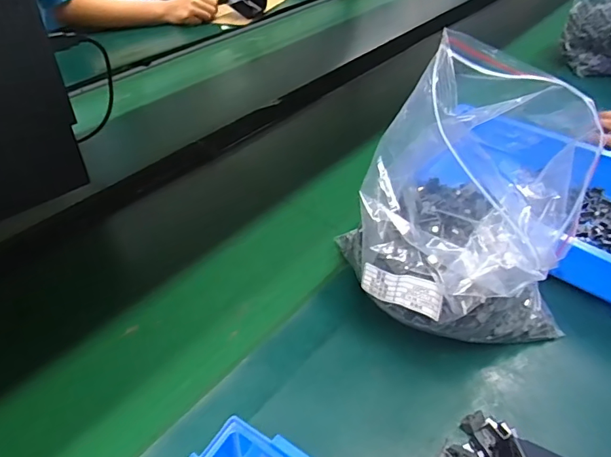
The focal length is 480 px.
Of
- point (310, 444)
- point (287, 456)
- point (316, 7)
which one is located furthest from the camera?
point (316, 7)

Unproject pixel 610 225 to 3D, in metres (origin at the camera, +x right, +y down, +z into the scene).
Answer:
(0.367, -0.004, 0.572)

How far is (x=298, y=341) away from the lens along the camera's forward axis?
458 mm

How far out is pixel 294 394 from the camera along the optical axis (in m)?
0.422

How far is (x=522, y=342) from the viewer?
47.6 centimetres

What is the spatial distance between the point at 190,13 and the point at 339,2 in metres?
0.456

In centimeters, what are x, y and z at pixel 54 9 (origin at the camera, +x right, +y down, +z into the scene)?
(-57.5, -50.3, 107.2)

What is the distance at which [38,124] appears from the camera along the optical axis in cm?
52.3

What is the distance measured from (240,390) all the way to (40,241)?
0.344 metres

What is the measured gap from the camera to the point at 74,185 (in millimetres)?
599

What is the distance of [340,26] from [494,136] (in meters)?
1.172

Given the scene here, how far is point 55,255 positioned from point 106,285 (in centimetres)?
8.2

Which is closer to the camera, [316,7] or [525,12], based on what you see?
[316,7]

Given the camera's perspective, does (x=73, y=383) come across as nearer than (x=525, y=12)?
Yes

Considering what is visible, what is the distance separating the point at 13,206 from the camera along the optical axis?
550 mm

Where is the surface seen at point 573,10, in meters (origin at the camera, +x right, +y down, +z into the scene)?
(0.551, -0.451, 0.961)

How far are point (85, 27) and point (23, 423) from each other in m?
1.009

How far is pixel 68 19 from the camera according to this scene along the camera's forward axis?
1.096 m

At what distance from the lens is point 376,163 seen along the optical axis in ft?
1.323

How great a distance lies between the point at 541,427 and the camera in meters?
0.417

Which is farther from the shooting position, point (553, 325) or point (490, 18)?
point (490, 18)

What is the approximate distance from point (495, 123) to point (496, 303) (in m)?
0.164

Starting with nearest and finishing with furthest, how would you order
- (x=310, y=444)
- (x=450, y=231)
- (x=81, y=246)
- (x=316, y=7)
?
(x=310, y=444)
(x=450, y=231)
(x=81, y=246)
(x=316, y=7)
